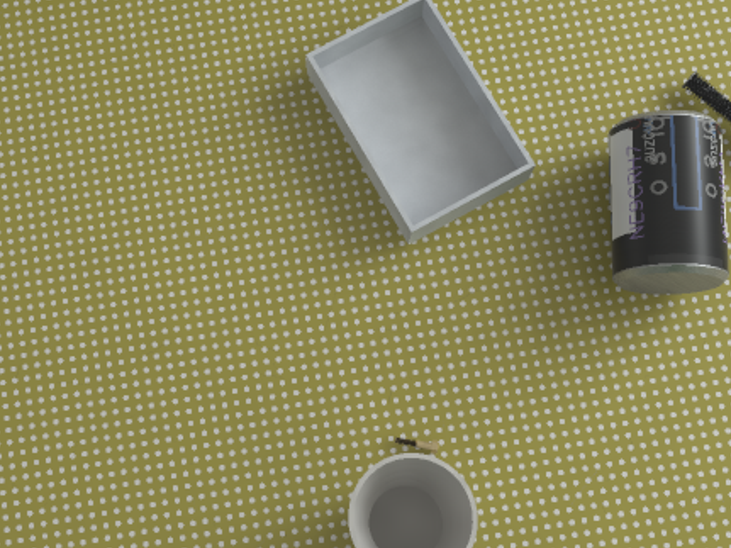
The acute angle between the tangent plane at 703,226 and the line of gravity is 68°.
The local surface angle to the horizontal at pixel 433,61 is 0°.
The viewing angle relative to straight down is 13°.
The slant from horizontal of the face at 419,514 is 0°.
